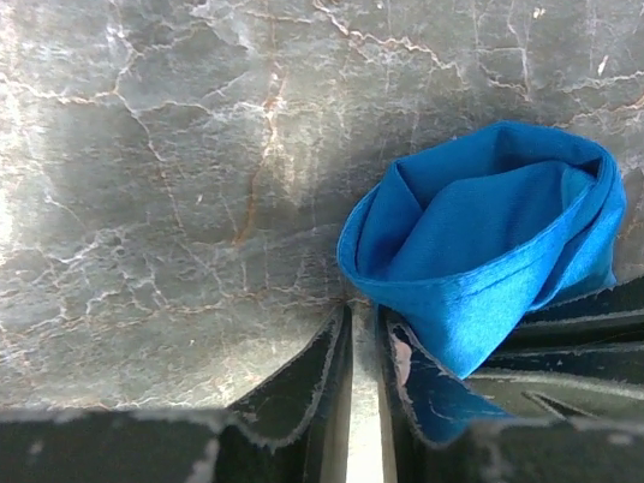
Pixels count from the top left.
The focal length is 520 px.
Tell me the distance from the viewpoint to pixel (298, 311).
Pixel (298, 311) sits about 14.5 cm away.

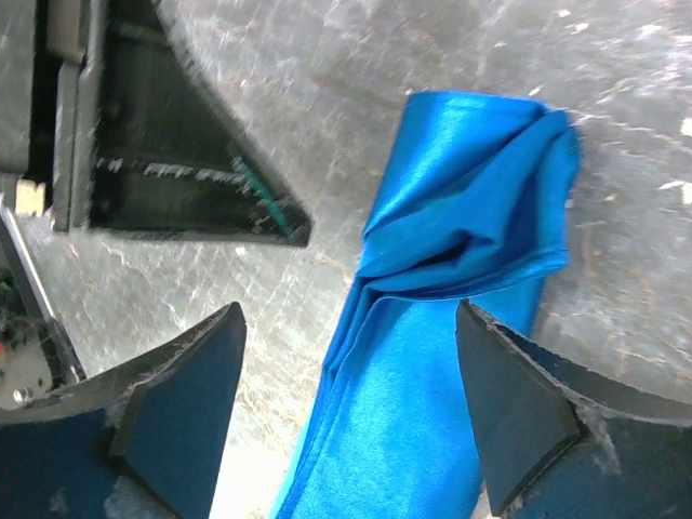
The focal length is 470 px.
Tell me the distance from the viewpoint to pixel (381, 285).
Pixel (381, 285) sits about 18.5 cm away.

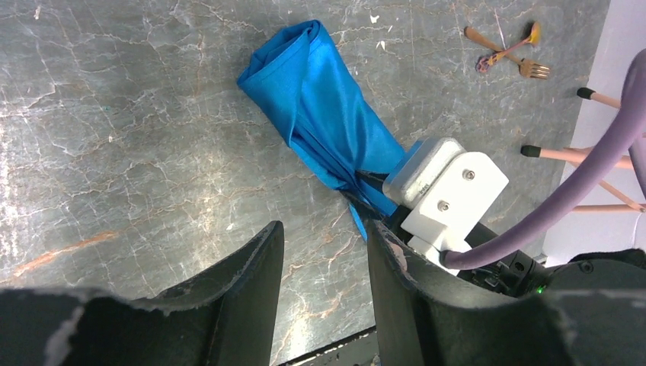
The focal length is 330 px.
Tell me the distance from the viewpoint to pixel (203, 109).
Pixel (203, 109) sits about 23.4 cm away.

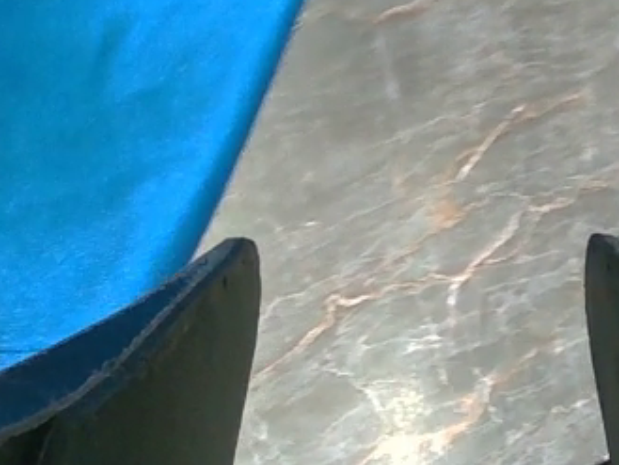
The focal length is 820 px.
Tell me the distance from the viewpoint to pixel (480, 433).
Pixel (480, 433) sits about 31.5 cm away.

